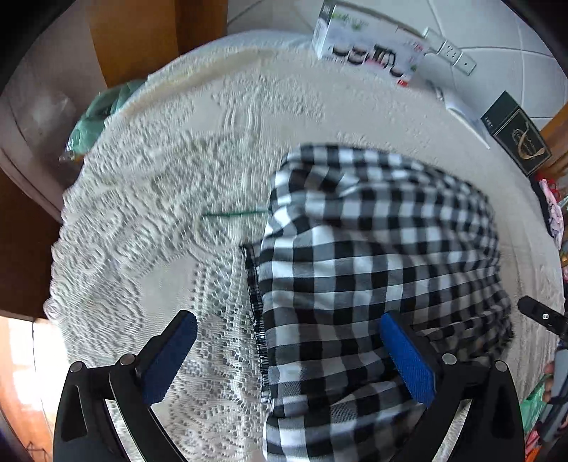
What's the z-distance of the point at (184, 401) from the camera? Give it in centimeters. A rough figure will do. Reply in plain English.
The estimated depth of the point at (184, 401) from the camera is 12 cm.
Find which of the point at (166, 251) and the point at (388, 135) lies farther from the camera. Reply in plain English.
Between the point at (166, 251) and the point at (388, 135), the one lying at greater depth is the point at (388, 135).
The point at (147, 310) or the point at (332, 112): which one is nearer the camera? Reply in plain English.
Comparing how far the point at (147, 310) and the point at (332, 112) are from the camera, the nearer is the point at (147, 310).
Measure the straight-line distance from the point at (166, 251) to the point at (388, 135). Give it in centimeters. A rough figure will do. Reply in plain English.
Measured point to point, the point at (166, 251) and the point at (388, 135) are 29 cm apart.
How far does the camera sit from the point at (357, 135)? Give it in centimeters. A rough figure will do. Reply in plain English.
From the lens, the point at (357, 135) is about 24 cm away.
Depth estimate for the point at (173, 300), please. Give it in centimeters. A rough figure will do. Reply in plain English.
The point at (173, 300) appears at a camera distance of 15 cm.
